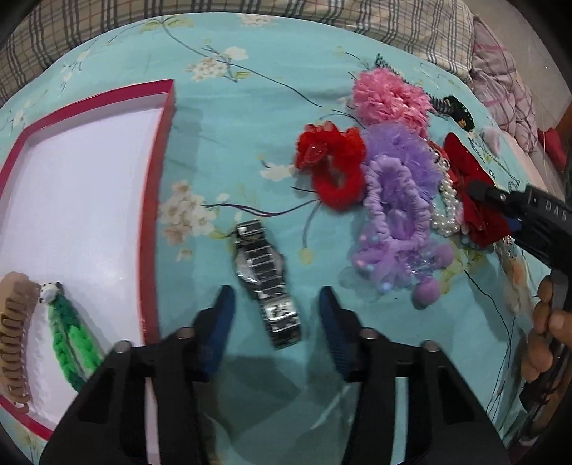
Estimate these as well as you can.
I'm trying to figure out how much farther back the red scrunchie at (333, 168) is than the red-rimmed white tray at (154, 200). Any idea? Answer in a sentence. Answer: In this image, the red scrunchie at (333, 168) is behind the red-rimmed white tray at (154, 200) by roughly 20 mm.
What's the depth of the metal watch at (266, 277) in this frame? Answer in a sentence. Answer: By my estimate, the metal watch at (266, 277) is 118 mm from the camera.
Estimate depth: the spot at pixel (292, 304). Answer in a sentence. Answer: Measured from the camera, the spot at pixel (292, 304) is 110 mm away.
